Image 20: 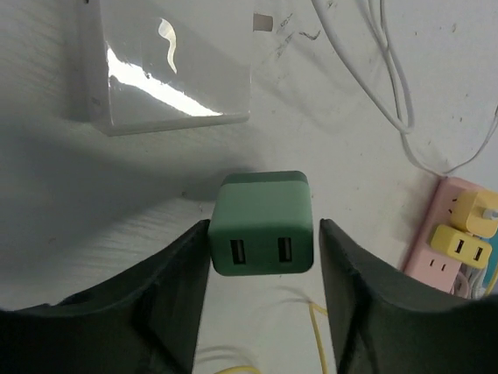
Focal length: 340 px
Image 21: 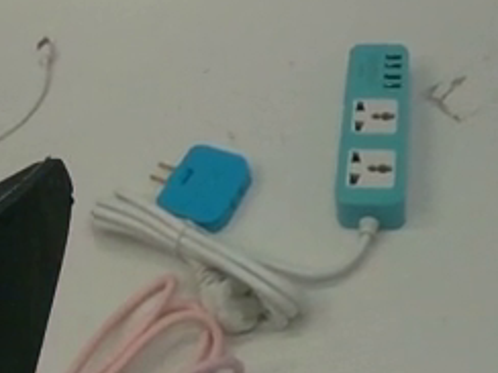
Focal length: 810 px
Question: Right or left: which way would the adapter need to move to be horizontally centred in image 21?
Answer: left

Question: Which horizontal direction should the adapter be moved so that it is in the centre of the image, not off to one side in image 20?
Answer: right

